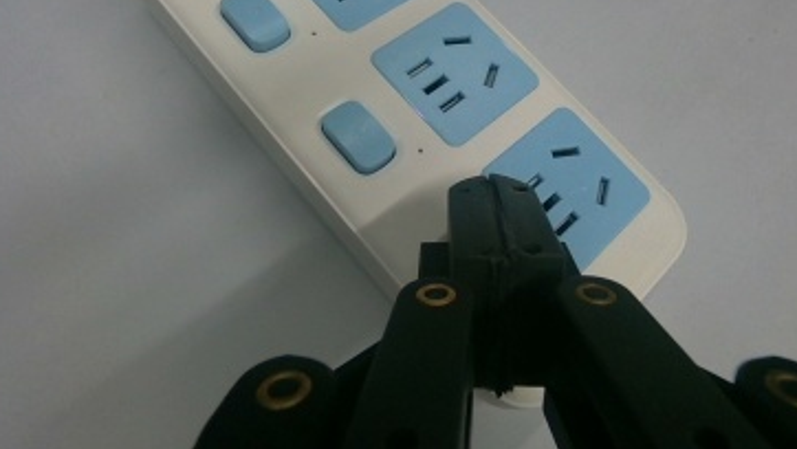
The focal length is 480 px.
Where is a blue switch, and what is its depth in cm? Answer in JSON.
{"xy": [359, 137], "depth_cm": 11.4}
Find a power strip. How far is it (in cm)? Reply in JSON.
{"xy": [386, 89], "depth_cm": 12.1}
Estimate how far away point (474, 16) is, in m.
0.133
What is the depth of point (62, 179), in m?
0.128
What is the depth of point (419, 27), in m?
0.129
